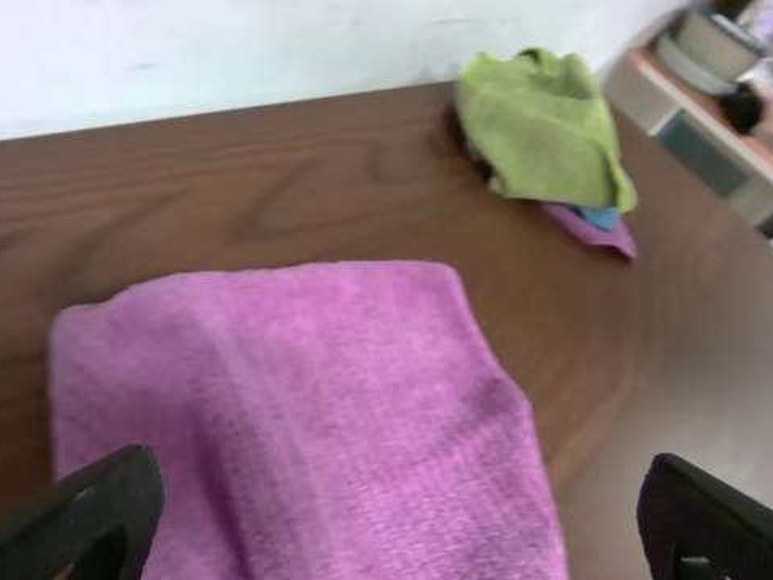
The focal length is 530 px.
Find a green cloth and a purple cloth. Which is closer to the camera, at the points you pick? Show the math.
Green cloth: pixel (538, 123), depth ≈ 45.4 cm
Purple cloth: pixel (308, 384), depth ≈ 27.3 cm
Comparison: 27.3 < 45.4
Answer: purple cloth
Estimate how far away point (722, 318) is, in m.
0.529
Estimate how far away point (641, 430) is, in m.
0.372
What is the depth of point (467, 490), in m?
0.272
